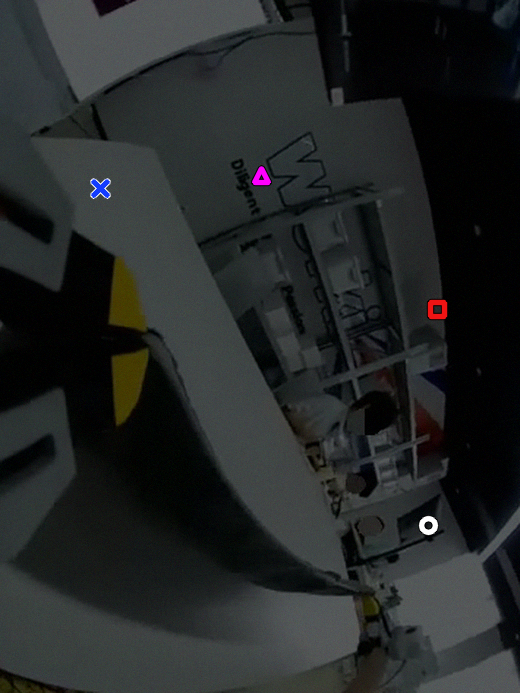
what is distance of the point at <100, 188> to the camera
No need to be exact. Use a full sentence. Looking through the camera, the point at <100, 188> is about 51 cm away.
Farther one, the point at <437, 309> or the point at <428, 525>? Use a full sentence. Of the point at <437, 309> and the point at <428, 525>, the more distant from the viewpoint is the point at <437, 309>.
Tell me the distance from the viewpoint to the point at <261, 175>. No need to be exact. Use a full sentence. The photo places the point at <261, 175> at a depth of 236 cm.
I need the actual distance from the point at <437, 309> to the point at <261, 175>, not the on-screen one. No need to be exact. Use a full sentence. The Euclidean distance from the point at <437, 309> to the point at <261, 175> measures 246 cm.
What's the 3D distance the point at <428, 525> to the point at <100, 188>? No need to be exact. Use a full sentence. From the point at <428, 525> to the point at <100, 188> it is 263 cm.
